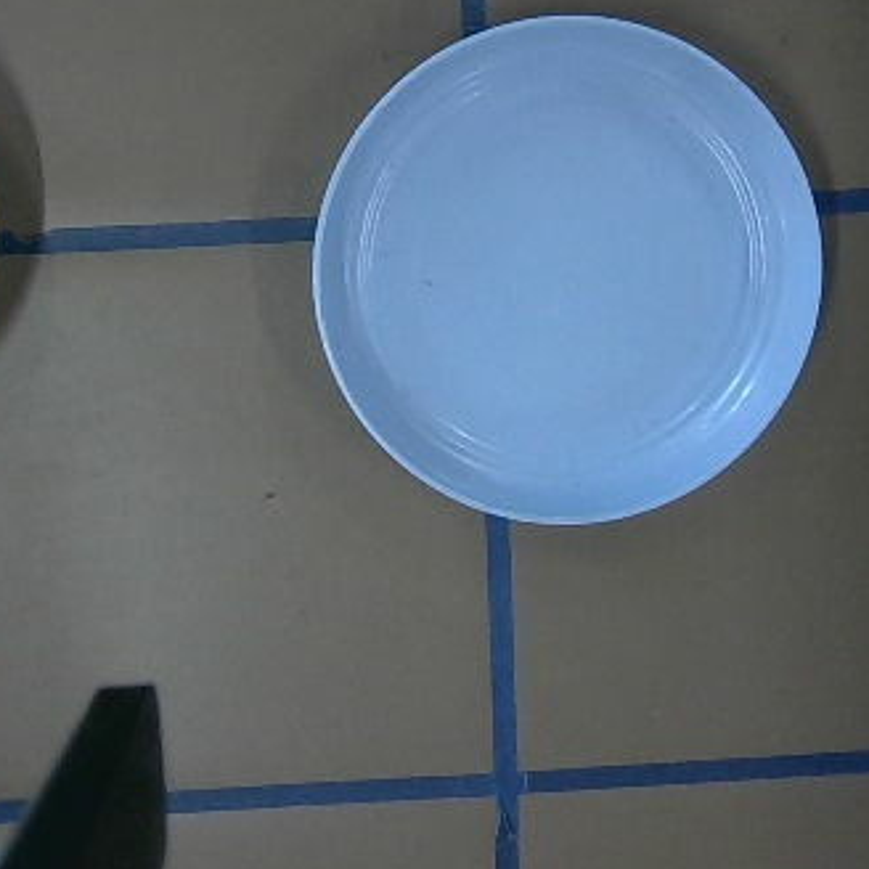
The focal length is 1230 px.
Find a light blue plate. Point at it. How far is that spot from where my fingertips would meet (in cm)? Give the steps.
Where the fingertips would meet: pixel (527, 706), depth ≈ 16.0 cm
Light blue plate: pixel (570, 234), depth ≈ 50.0 cm
Forward = object depth - fingertip depth = 50.0 - 16.0 = 34.0 cm
Right of the fingertips ≈ 4.2 cm
Down from the fingertips ≈ -6.9 cm
Total distance = √(forward² + right² + down²) = √(34.0² + 4.2² + (-6.9)²) = 34.9 cm
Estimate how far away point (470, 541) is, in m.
0.52
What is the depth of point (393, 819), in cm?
52.4
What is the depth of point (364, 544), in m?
0.51
